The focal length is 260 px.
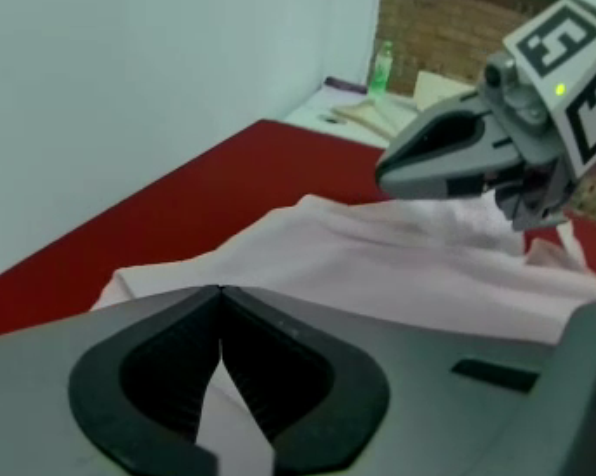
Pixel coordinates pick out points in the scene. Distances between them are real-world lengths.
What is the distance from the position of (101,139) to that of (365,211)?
26.8cm

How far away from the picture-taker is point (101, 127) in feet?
0.52

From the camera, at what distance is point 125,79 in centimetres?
15.7

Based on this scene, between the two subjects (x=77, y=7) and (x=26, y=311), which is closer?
(x=77, y=7)

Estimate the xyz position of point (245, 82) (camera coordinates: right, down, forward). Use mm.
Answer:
(-74, -249, 369)

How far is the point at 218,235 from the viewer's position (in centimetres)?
23.2

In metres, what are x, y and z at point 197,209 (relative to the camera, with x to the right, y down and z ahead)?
(-0.099, -0.026, 0.250)

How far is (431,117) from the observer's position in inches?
7.77

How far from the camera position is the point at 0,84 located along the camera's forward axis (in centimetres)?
6.9

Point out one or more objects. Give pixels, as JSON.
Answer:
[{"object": "pink strip", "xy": [240, 459]}]

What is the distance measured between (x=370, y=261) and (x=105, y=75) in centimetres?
26.6

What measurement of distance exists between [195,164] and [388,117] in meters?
0.59

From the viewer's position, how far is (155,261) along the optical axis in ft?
0.63

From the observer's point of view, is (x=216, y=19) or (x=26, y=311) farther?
(x=216, y=19)

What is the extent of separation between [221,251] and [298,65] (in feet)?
1.94

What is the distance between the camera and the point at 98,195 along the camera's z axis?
0.19 metres

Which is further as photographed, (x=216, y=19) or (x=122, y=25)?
(x=216, y=19)

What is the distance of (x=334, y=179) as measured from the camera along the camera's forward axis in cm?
35.6
